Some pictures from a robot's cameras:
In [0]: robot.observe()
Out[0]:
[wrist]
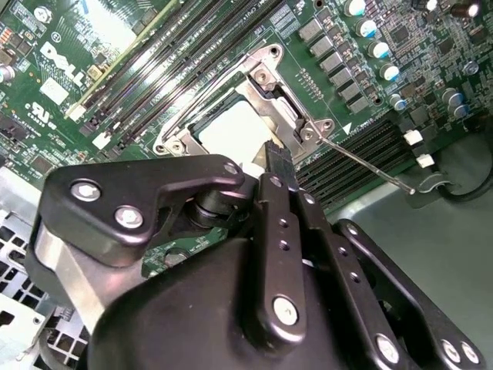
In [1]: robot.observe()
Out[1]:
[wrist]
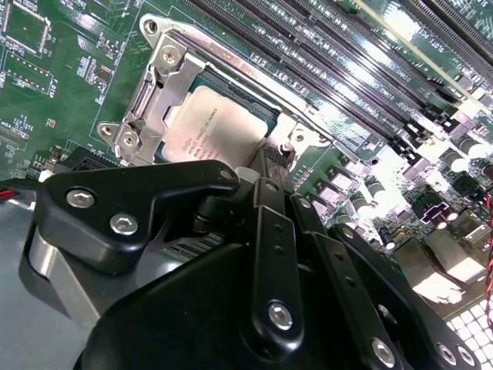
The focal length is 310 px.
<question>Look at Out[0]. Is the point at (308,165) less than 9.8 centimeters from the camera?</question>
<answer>no</answer>
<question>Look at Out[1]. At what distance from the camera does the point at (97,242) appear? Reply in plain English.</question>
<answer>Somewhere near 6.7 centimeters.</answer>
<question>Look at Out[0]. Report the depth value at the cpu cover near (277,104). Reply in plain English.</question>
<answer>It's roughly 17.3 centimeters from the lens.</answer>
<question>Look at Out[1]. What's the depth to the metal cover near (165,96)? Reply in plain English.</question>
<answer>Maybe 13.6 centimeters.</answer>
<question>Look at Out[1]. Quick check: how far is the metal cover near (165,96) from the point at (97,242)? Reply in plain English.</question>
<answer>Somewhere around 8.7 centimeters.</answer>
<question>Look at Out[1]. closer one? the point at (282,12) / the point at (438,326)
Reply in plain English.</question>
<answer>the point at (438,326)</answer>
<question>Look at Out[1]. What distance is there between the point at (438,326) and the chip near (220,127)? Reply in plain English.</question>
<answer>Somewhere around 11.0 centimeters.</answer>
